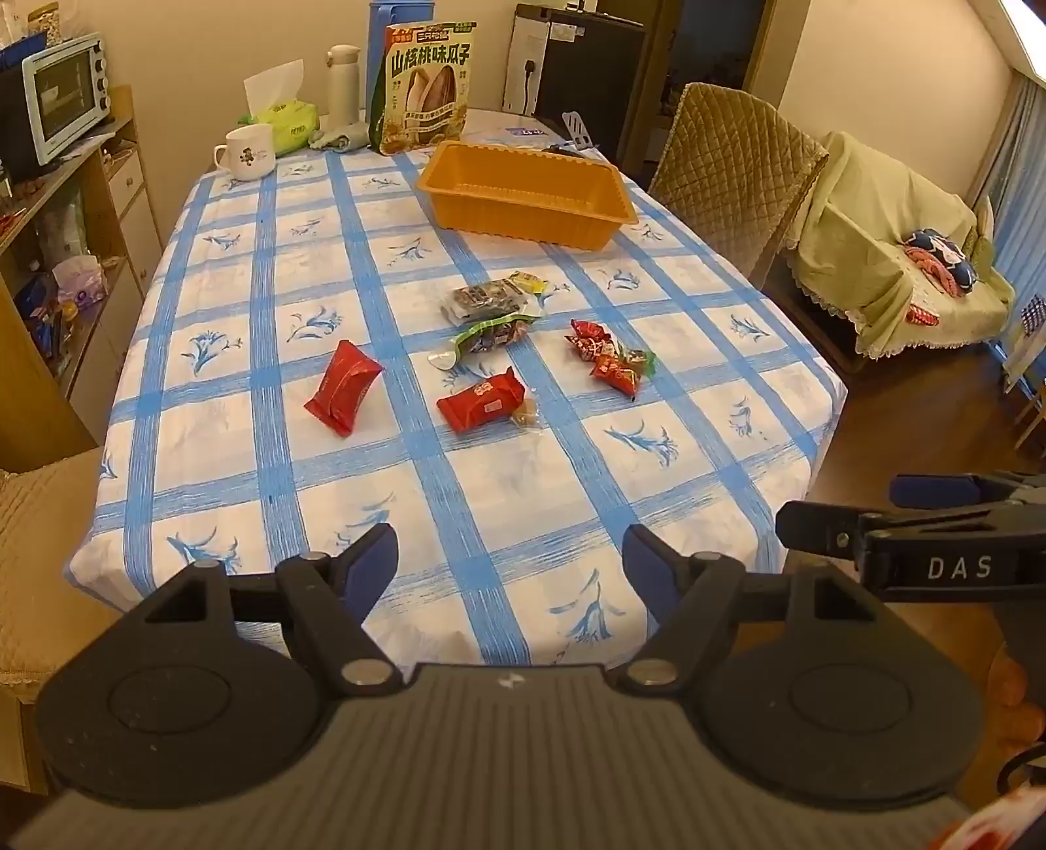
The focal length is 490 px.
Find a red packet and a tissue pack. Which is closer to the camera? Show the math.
Red packet: pixel (342, 386), depth ≈ 35.3 cm
Tissue pack: pixel (284, 114), depth ≈ 70.7 cm
Comparison: 35.3 < 70.7
Closer: red packet
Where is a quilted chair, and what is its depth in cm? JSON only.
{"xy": [731, 170], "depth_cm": 98.3}
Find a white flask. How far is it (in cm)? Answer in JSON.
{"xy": [344, 82], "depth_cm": 78.7}
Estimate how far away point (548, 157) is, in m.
0.666
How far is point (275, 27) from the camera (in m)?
0.949
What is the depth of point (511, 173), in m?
0.682
